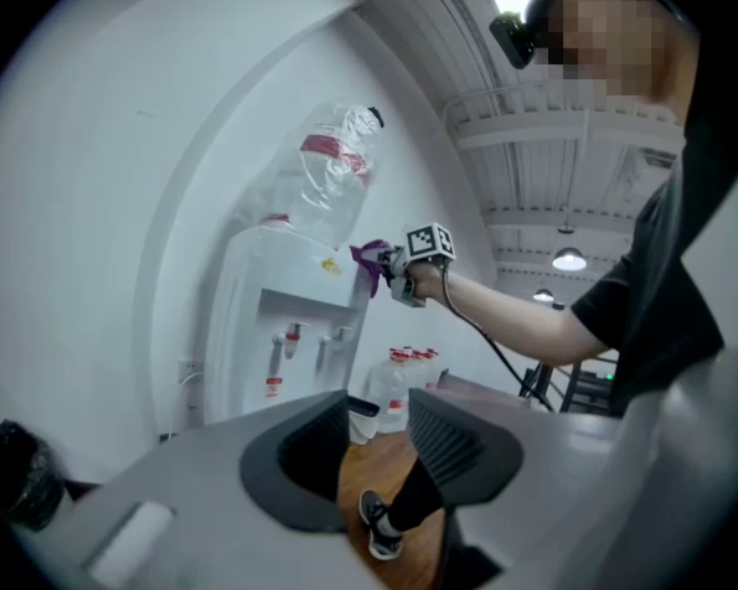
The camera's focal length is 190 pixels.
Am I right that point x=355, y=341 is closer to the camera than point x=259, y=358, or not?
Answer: no
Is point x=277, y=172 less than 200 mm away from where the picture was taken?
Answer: no
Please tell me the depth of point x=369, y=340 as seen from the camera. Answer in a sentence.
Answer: The estimated depth of point x=369, y=340 from the camera is 1093 mm.
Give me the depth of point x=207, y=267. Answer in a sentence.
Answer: The depth of point x=207, y=267 is 484 mm.
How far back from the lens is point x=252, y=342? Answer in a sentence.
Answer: The z-distance from the camera to point x=252, y=342 is 275 mm.
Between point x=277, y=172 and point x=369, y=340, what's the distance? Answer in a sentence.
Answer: Point x=277, y=172 and point x=369, y=340 sit about 942 mm from each other.
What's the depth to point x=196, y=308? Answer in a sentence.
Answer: Seen from the camera, point x=196, y=308 lies at a depth of 469 mm.
